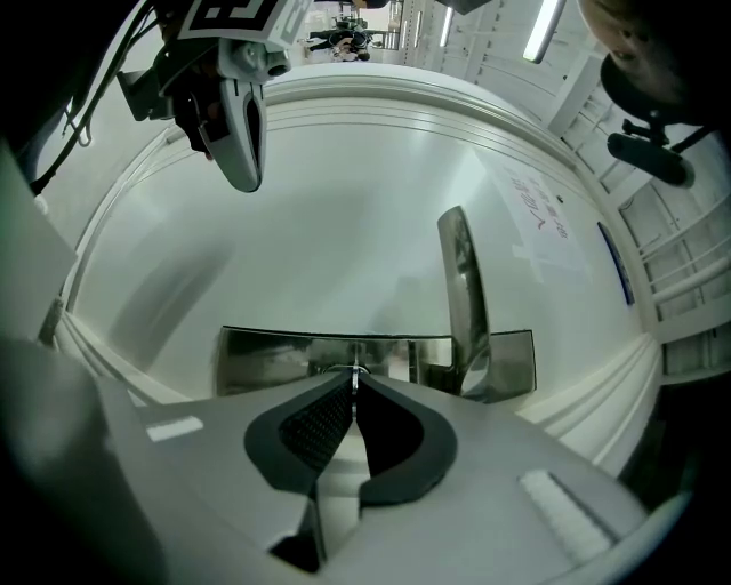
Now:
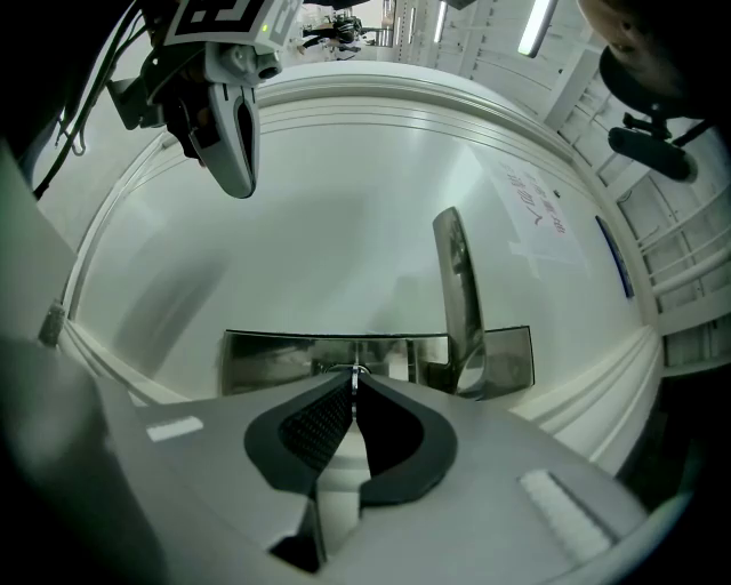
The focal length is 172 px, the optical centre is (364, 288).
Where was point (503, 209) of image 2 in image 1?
[506, 212]
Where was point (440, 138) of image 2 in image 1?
[444, 141]
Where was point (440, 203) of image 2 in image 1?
[443, 204]
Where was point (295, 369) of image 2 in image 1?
[292, 369]
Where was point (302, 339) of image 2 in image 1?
[300, 338]
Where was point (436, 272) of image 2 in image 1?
[440, 272]
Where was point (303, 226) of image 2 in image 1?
[305, 223]
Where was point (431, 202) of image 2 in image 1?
[434, 203]
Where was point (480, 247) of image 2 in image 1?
[484, 248]
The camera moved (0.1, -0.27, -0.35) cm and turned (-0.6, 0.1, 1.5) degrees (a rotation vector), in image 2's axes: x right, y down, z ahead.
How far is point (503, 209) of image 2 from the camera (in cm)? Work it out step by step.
In image 1: (506, 212)
Lens distortion: too large to triangulate
Estimated depth ≈ 21.8 cm
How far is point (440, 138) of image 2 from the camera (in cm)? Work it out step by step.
In image 1: (444, 141)
Lens distortion: too large to triangulate
Estimated depth ≈ 28.6 cm
